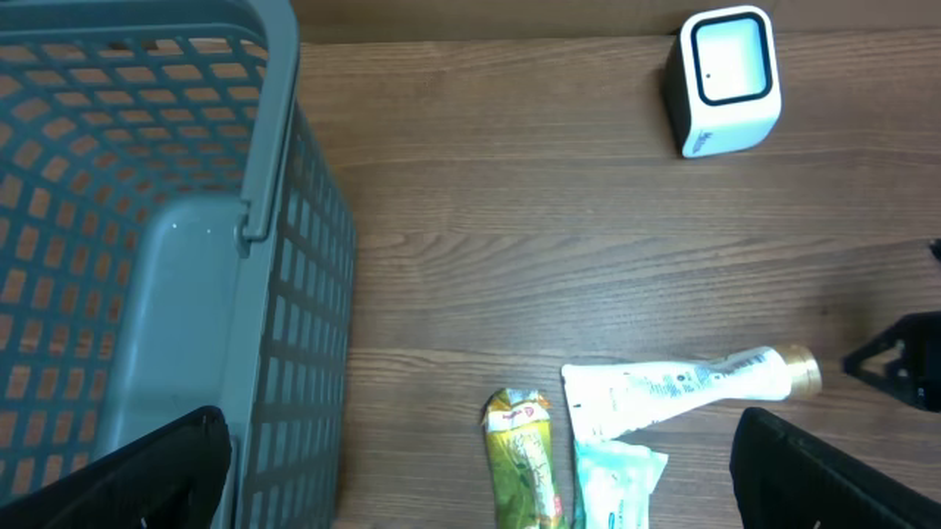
(1) Lateral shift needed to align the end effector with the green snack bag @ (518, 432)? Answer in a sentence.
Solution: That's 4.0 centimeters right.
(2) Is the white tube @ (625, 396) less than 80 centimeters away from the gripper tips or not? (Y/N)
Solution: Y
(3) How far into the scene is the green snack bag @ (518, 432), counting from the camera? Answer in a sentence.
Solution: The green snack bag @ (518, 432) sits about 42.1 centimeters away.
